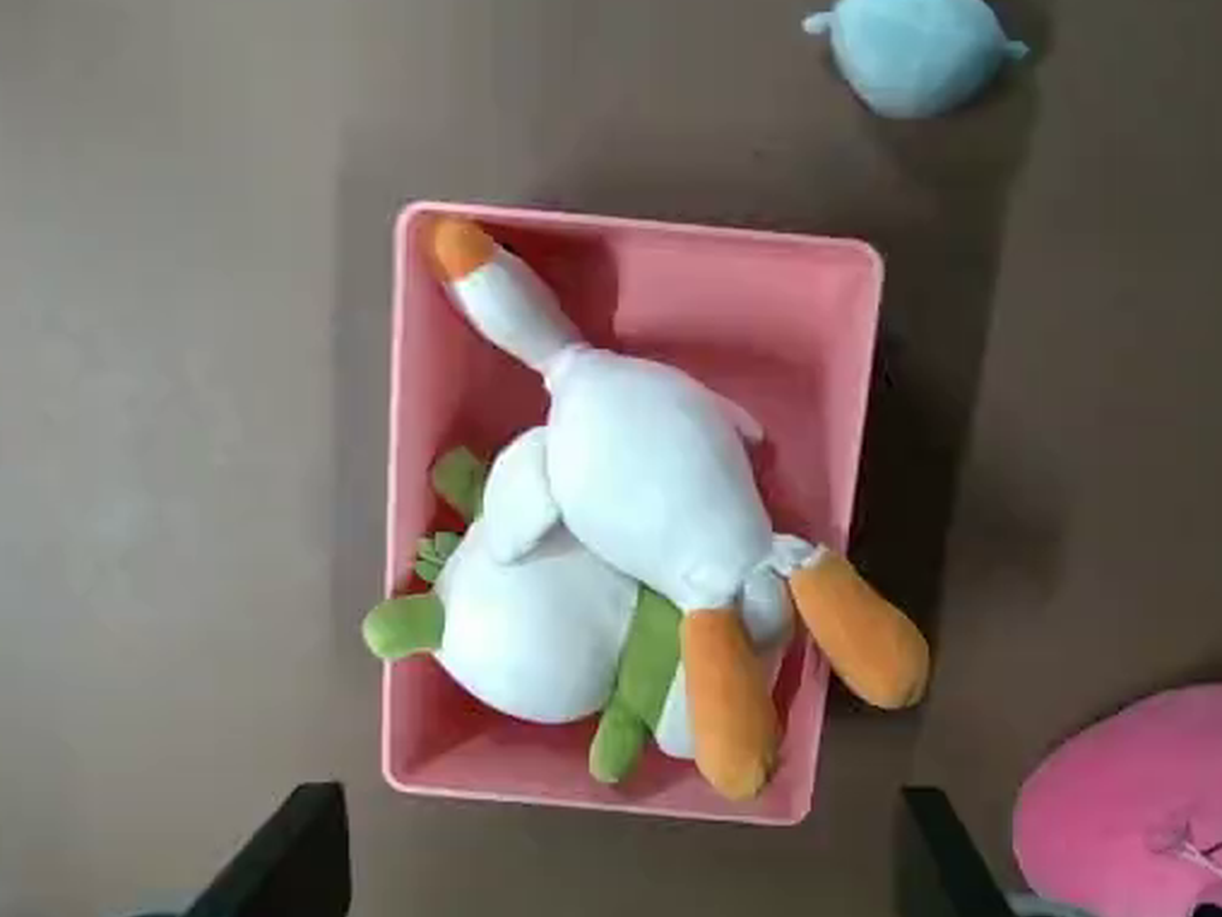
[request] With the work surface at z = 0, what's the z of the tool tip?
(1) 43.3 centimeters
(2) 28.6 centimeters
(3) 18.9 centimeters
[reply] (1) 43.3 centimeters
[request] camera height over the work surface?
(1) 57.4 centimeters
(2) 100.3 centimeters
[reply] (1) 57.4 centimeters
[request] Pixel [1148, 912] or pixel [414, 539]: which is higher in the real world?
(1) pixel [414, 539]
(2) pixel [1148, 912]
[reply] (2) pixel [1148, 912]
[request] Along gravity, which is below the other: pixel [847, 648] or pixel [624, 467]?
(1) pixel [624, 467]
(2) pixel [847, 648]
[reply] (1) pixel [624, 467]
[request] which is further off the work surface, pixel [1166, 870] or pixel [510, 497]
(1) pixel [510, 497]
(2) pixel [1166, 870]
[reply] (2) pixel [1166, 870]
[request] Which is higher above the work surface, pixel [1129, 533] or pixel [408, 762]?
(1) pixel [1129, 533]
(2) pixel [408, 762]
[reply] (2) pixel [408, 762]
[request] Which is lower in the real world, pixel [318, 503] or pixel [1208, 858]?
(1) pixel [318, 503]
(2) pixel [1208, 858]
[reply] (1) pixel [318, 503]
